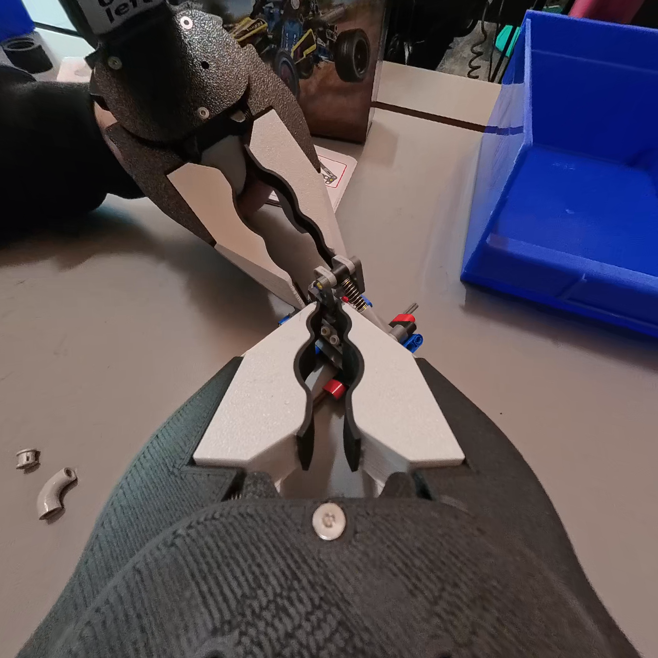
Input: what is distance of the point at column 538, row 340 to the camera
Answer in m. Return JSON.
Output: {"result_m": 0.199}
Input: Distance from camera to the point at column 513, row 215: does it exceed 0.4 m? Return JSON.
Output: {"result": false}
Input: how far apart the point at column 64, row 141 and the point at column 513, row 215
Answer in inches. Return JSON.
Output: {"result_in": 14.4}
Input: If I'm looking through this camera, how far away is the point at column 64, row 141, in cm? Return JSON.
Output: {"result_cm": 18.4}
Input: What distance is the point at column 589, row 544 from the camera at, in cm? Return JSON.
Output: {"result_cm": 13.8}
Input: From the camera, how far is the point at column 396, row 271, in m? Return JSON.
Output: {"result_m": 0.226}
